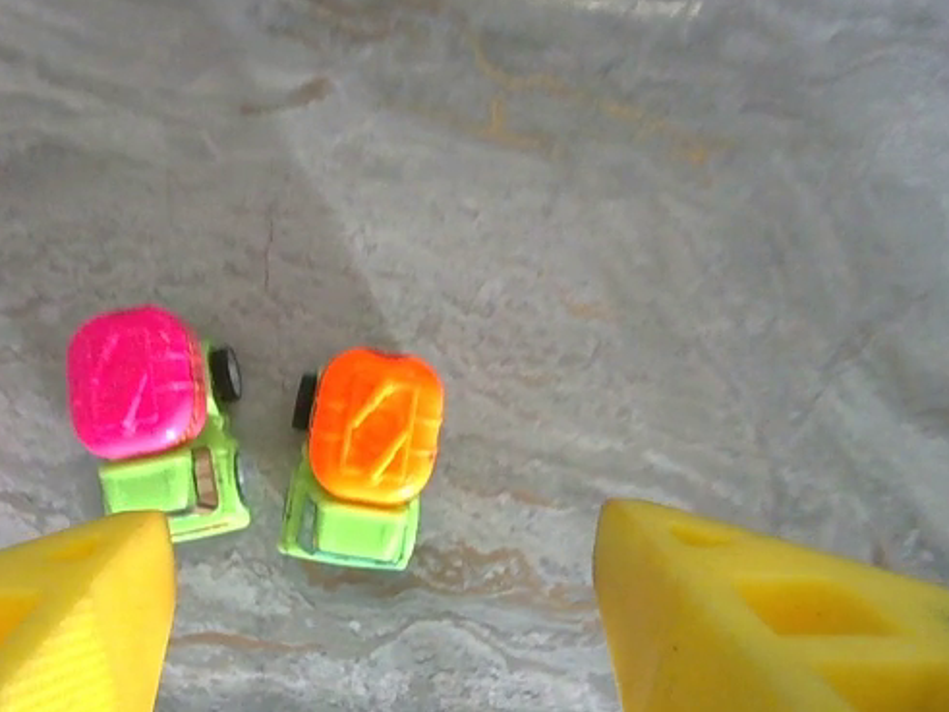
Input: how much do we shift the wrist sideways to center the fingers on the pink-topped car seen at 153,413
A: left 0.04 metres
B: right 0.04 metres
Output: A
Input: What is the Euclidean distance from the gripper fingertips to the orange-topped car seen at 372,451?
A: 0.23 metres
B: 0.05 metres
C: 0.11 metres
Output: B
Input: Forward distance along the gripper's pointing direction, fingertips to the pink-topped car seen at 153,413?
A: 0.03 metres
B: 0.05 metres
Output: B
